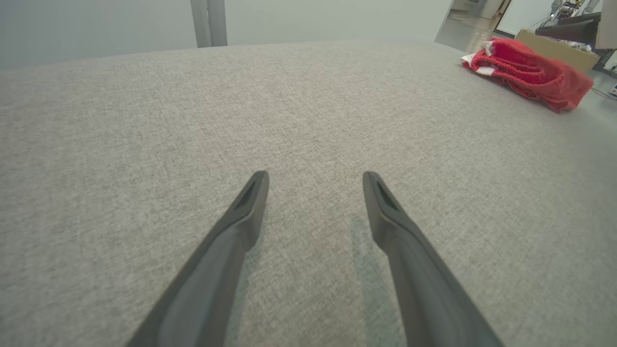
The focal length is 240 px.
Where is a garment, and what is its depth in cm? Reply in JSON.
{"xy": [541, 77], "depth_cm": 29.0}
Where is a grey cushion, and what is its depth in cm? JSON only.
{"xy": [140, 133], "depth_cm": 13.6}
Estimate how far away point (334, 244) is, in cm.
10.5
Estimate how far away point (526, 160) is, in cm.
19.0
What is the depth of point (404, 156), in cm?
15.9
